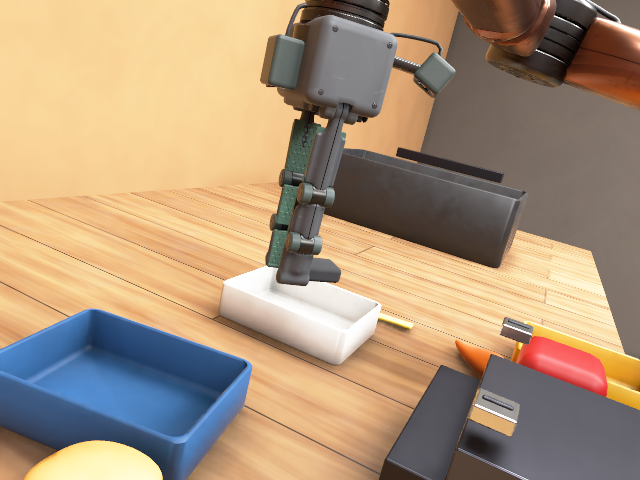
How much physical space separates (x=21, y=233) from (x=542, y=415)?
0.718 m

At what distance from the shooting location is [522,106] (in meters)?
3.307

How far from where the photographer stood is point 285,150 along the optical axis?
1.874 metres

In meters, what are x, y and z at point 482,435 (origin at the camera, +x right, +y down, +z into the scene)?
(0.108, 0.130, 0.343)

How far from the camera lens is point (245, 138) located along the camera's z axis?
5.313ft

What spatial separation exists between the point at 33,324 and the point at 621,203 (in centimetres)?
339.4

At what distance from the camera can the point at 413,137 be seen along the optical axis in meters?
3.352

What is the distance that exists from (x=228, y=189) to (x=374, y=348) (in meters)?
0.873

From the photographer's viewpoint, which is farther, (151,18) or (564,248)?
(564,248)

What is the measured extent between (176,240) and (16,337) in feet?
1.328

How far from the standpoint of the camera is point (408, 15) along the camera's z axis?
258.1 cm

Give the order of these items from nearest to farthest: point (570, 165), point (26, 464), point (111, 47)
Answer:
point (26, 464) < point (111, 47) < point (570, 165)

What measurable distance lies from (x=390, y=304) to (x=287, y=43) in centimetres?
52.6

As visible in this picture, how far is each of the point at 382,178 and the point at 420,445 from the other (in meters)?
0.977

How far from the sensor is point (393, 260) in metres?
1.081

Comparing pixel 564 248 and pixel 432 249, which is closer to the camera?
pixel 432 249

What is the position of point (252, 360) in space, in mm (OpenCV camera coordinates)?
(-72, 128, 550)

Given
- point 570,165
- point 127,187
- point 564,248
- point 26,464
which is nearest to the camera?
point 26,464

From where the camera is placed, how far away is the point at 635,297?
3186 millimetres

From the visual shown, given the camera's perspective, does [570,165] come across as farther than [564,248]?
Yes

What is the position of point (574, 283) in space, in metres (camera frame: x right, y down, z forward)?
(0.619, 0.106, 1.258)

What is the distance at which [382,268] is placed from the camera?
100.4cm

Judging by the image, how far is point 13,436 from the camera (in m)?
0.370
